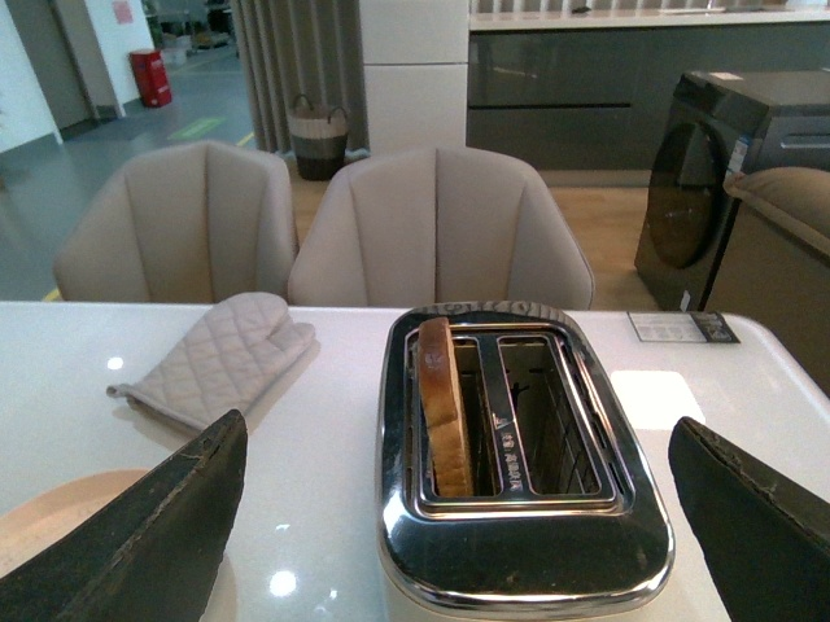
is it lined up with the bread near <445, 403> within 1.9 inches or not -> No
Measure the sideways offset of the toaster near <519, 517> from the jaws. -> Right: 1.7 inches
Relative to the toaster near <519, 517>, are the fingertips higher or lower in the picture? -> Higher
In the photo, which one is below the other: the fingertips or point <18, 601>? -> Point <18, 601>
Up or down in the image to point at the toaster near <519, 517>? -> Down
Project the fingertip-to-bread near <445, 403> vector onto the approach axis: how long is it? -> 5.7 inches
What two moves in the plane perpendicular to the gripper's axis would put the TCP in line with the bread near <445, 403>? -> Right: 0.3 inches; down: 4.4 inches
